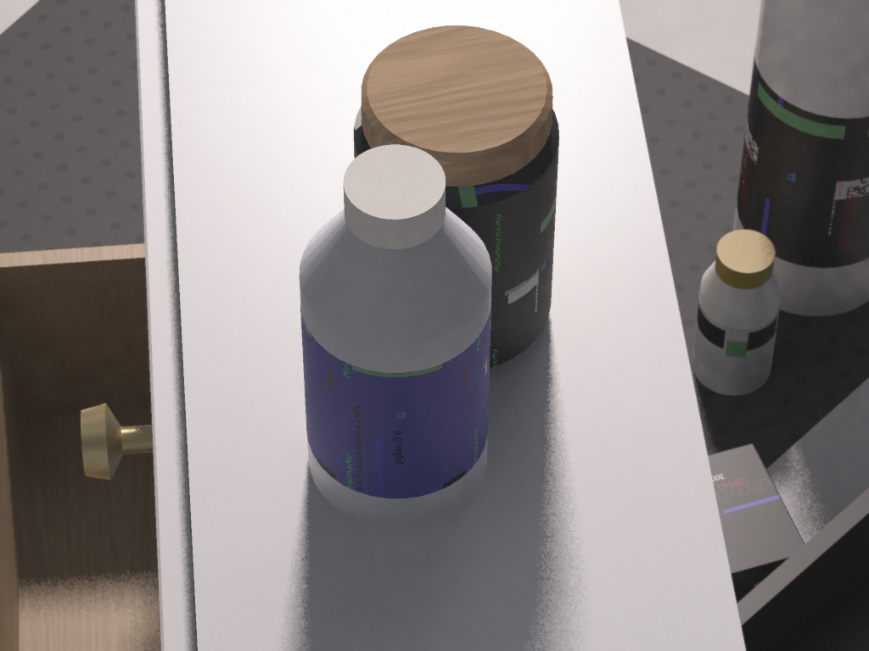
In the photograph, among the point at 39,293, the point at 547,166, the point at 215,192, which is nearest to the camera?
the point at 547,166

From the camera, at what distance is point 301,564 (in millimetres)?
922

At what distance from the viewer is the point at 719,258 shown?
1.50m

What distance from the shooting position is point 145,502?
1.30 metres

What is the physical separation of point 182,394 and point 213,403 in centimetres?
2.6

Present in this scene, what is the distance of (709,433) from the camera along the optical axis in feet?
5.05

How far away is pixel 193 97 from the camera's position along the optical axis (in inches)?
41.58

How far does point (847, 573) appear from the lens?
56.63 inches

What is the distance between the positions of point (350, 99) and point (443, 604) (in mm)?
225

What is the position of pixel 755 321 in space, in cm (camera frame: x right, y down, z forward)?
(16.7, -0.2, 151.2)

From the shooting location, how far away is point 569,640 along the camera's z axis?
90.3cm

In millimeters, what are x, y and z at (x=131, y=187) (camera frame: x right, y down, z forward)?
(-172, -78, 1654)

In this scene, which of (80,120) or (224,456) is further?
(80,120)

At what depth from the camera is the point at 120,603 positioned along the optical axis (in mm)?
1268

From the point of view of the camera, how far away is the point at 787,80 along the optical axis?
147.3 centimetres

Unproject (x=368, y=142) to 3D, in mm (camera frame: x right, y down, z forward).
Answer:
(-21, -57, 911)

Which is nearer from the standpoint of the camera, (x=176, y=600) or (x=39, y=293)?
(x=176, y=600)

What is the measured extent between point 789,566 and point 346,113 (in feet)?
1.44

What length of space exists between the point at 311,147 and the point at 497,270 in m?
0.14

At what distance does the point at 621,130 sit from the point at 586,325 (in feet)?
0.30

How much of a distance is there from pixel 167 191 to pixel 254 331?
8.9 cm

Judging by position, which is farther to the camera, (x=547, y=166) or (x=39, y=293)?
(x=39, y=293)

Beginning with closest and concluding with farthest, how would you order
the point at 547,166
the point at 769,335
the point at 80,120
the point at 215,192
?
the point at 547,166
the point at 215,192
the point at 769,335
the point at 80,120
